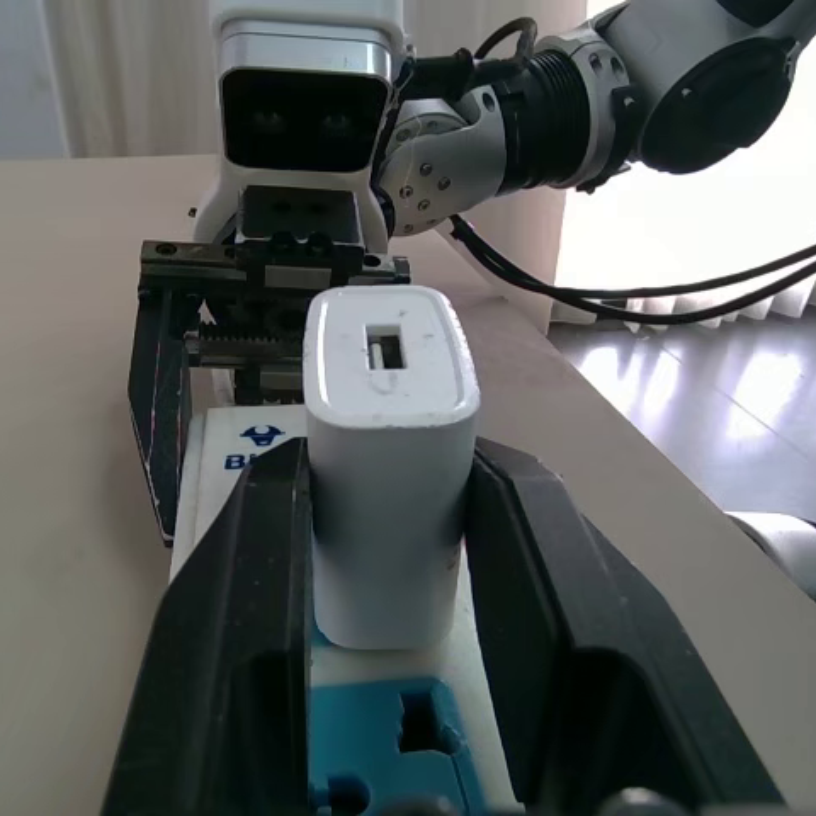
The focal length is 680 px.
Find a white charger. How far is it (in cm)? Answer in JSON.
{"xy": [391, 391], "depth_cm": 8.9}
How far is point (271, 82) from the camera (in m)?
0.151
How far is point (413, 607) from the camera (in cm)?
10.0
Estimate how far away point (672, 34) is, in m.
0.264
